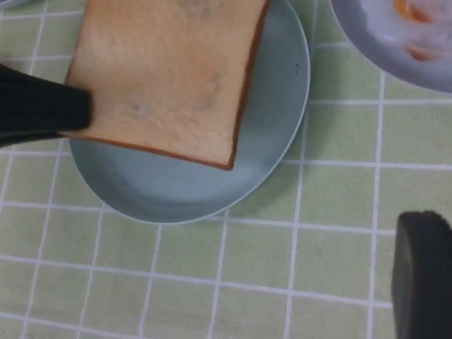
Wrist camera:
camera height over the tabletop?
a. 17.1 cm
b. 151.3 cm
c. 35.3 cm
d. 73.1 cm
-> c
